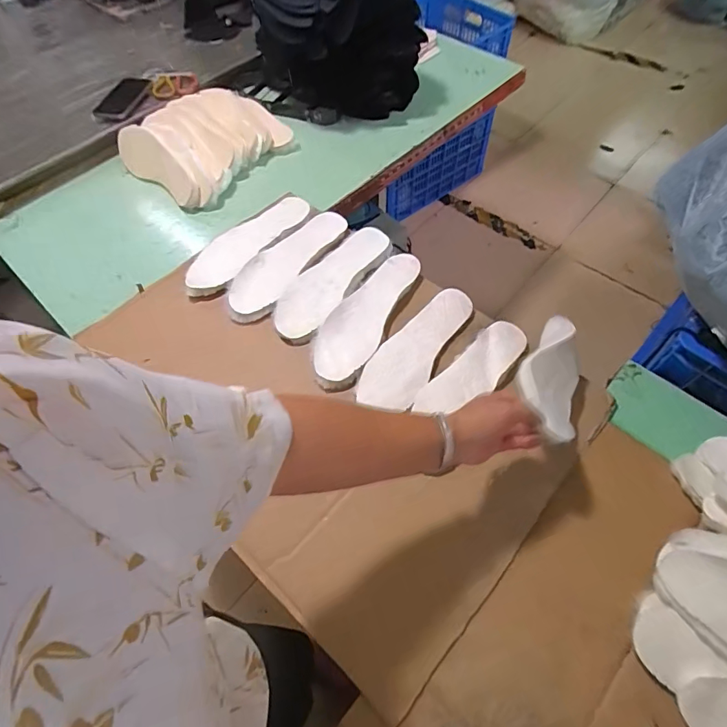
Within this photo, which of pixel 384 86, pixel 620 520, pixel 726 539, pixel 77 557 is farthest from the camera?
pixel 384 86

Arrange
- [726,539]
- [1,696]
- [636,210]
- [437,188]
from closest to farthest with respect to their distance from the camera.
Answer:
[1,696]
[726,539]
[636,210]
[437,188]

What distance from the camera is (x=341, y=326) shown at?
710mm

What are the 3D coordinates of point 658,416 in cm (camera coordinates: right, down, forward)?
(42.6, 7.6, 65.7)

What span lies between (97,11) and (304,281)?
4.996ft

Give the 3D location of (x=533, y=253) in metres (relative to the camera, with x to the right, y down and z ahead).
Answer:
(0.671, -0.434, 1.791)

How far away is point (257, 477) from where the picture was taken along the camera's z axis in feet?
1.012

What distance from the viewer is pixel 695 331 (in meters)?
0.653

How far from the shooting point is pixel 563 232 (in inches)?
73.60

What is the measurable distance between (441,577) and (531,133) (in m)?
2.175

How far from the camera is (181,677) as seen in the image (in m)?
0.233

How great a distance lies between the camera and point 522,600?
52.8cm

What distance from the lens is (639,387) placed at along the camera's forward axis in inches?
26.93

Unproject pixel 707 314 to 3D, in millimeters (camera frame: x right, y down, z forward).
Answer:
(441, -64, 584)

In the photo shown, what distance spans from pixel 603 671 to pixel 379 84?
1077 millimetres

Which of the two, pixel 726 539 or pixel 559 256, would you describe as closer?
pixel 726 539

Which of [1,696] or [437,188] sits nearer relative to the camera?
[1,696]

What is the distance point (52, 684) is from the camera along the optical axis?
0.562ft

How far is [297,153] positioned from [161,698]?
0.994m

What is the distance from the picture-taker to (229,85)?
1080mm

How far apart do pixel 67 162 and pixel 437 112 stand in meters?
0.858

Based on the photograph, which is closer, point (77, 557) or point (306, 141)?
point (77, 557)

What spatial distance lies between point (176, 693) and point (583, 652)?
0.454 metres
